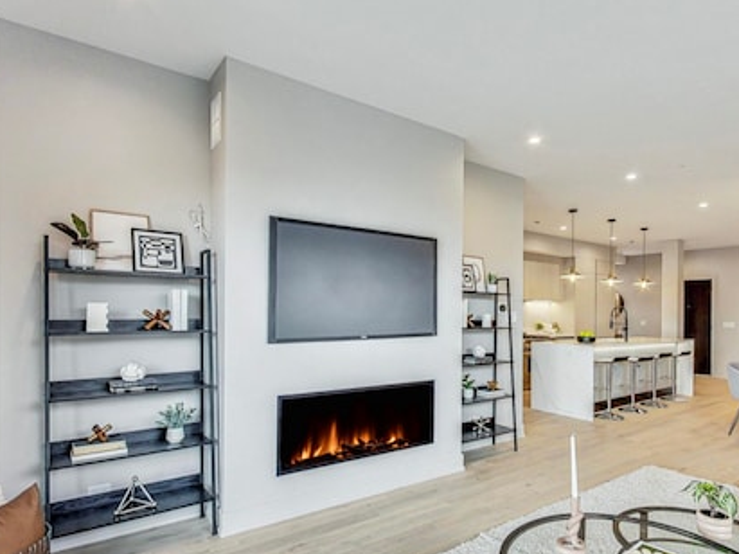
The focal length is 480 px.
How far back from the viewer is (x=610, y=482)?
3.54 m

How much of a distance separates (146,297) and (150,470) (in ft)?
3.65

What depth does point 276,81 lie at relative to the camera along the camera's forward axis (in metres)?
3.31

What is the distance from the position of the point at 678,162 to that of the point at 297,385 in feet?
14.0

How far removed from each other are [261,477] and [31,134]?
2.42 meters

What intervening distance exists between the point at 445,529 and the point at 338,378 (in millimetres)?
1231

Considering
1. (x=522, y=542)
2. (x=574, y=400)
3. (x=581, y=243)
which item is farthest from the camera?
(x=581, y=243)

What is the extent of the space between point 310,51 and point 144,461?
275 cm

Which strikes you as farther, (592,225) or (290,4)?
(592,225)

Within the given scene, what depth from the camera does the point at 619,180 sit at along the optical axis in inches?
209

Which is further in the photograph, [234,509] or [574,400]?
[574,400]

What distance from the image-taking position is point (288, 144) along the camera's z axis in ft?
10.9

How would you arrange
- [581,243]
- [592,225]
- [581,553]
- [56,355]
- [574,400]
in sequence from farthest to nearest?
[581,243] > [592,225] > [574,400] > [56,355] > [581,553]

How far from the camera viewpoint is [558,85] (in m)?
3.28

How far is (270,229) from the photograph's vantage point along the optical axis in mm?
3197

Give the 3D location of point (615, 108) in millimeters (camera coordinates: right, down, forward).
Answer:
(1870, -1254, 3573)

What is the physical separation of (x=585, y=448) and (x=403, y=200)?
306 cm

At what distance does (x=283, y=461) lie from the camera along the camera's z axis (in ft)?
10.2

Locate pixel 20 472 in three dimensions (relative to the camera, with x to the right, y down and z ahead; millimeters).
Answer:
(-1941, 1108, 2759)

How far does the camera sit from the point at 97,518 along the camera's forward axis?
270cm

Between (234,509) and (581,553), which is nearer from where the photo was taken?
(581,553)

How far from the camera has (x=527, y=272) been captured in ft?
28.5

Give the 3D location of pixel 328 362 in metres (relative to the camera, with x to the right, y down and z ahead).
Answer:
(-0.28, 0.62, 3.36)
